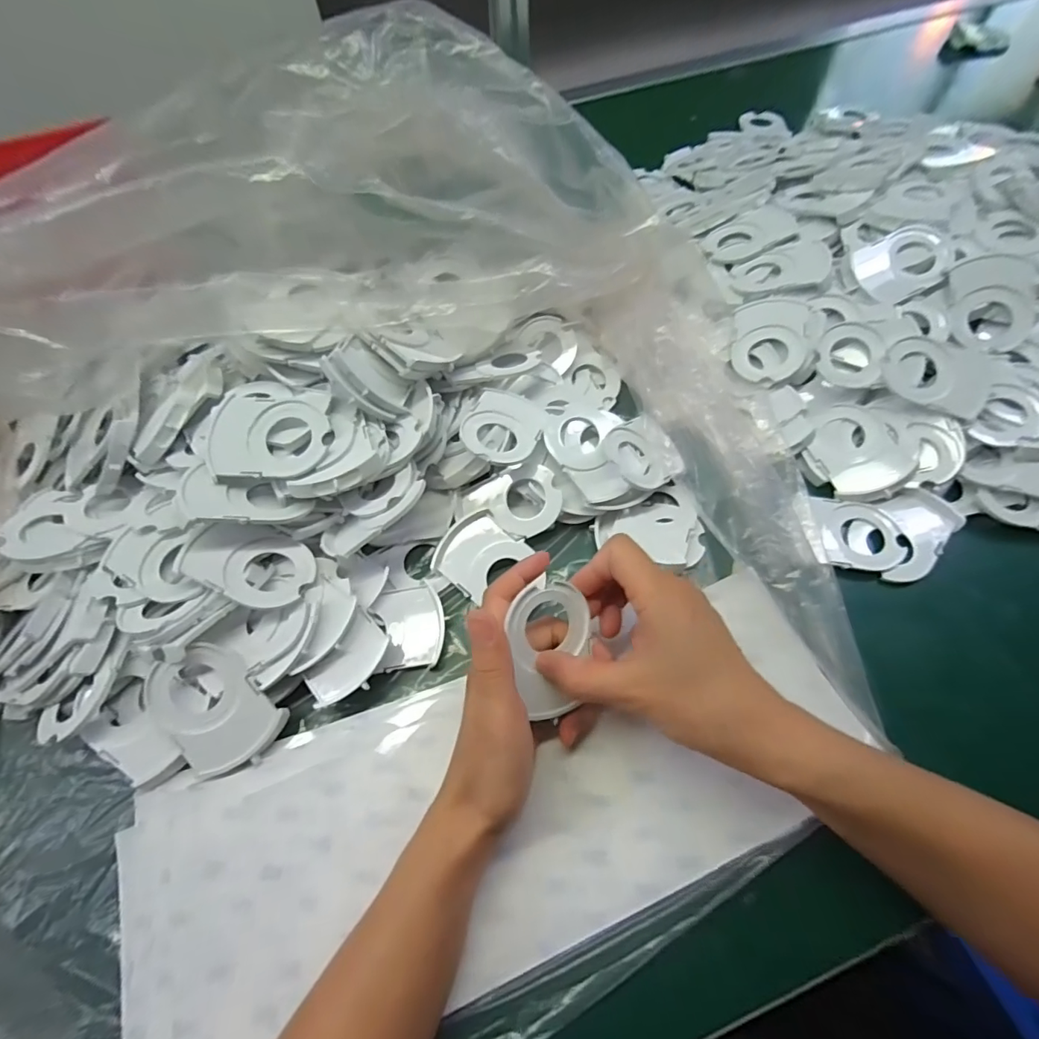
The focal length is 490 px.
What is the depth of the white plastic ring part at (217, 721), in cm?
29.6
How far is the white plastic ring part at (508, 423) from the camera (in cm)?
36.3
